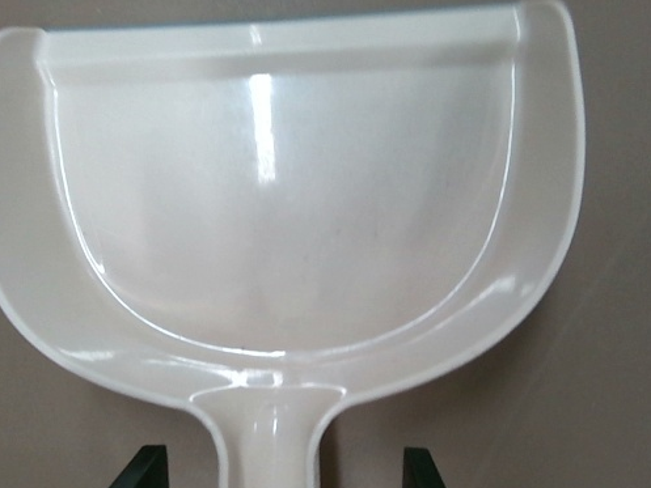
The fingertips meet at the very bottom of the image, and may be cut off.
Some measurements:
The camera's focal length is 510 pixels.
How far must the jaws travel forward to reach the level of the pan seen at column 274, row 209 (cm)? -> Roughly 6.3 centimetres ahead of the tips.
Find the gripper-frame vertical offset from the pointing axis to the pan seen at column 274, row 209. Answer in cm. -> It's 9.3 centimetres up.
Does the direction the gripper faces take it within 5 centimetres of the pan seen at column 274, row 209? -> no
